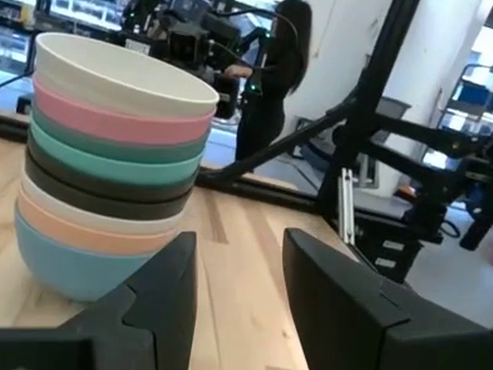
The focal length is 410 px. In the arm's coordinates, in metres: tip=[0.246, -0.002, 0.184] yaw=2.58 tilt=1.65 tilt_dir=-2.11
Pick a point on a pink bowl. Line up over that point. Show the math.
Pink bowl: at (100, 123)
Going straight down, the gripper lands: below the image
Gap right in the image ≈ -0.077 m
Gap up in the image ≈ 0.169 m
Image right, in the arm's axes = (cos(yaw), sin(yaw)) = (cos(2.58), sin(2.58)) = (-0.846, 0.533)
Image up, in the arm's axes = (-sin(yaw), cos(yaw)) = (-0.533, -0.846)
Move = gap right * image right + gap up * image up = -0.077 * (-0.846, 0.533) + 0.169 * (-0.533, -0.846) = (-0.025, -0.184) m
Target = tip + move = (0.246, -0.002) + (-0.025, -0.184) = (0.221, -0.186) m
Length of the move = sqrt((-0.025)^2 + (-0.184)^2) = 0.186 m
Already lined up (within 0.02 m)? 0.186 >= 0.02, so no
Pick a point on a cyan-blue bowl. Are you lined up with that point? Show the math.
Cyan-blue bowl: at (84, 274)
Going straight down, the gripper lands: below the image
Gap right in the image ≈ -0.068 m
Gap up in the image ≈ 0.196 m
Image right, in the arm's axes = (cos(yaw), sin(yaw)) = (cos(2.58), sin(2.58)) = (-0.846, 0.533)
Image up, in the arm's axes = (-sin(yaw), cos(yaw)) = (-0.533, -0.846)
Move = gap right * image right + gap up * image up = -0.068 * (-0.846, 0.533) + 0.196 * (-0.533, -0.846) = (-0.047, -0.202) m
Target = tip + move = (0.246, -0.002) + (-0.047, -0.202) = (0.199, -0.204) m
Length of the move = sqrt((-0.047)^2 + (-0.202)^2) = 0.207 m
Lined up (within 0.02 m)? 0.207 >= 0.02, so no
